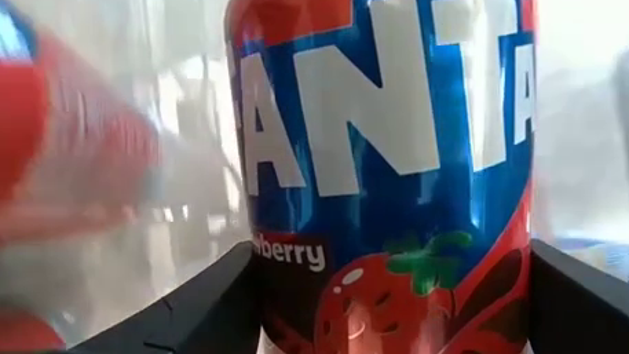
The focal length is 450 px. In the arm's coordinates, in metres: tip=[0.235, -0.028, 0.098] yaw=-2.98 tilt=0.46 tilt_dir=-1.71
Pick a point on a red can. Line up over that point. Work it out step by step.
Red can: at (386, 157)
Where the gripper would land: (393, 259)
Offset right in the image ~ -0.010 m
Offset up in the image ~ 0.020 m
Image right, in the arm's axes = (cos(yaw), sin(yaw)) = (cos(-2.98), sin(-2.98)) = (-0.987, -0.161)
Image up, in the arm's axes = (-sin(yaw), cos(yaw)) = (0.161, -0.987)
Move = offset right * image right + offset up * image up = -0.010 * (-0.987, -0.161) + 0.020 * (0.161, -0.987) = (0.013, -0.018) m
Goal = tip + move = (0.235, -0.028) + (0.013, -0.018) = (0.248, -0.046) m
Distance to move = sqrt(0.013**2 + (-0.018)**2) = 0.022 m
Lined up already (within 0.02 m)? 0.022 >= 0.02, so no
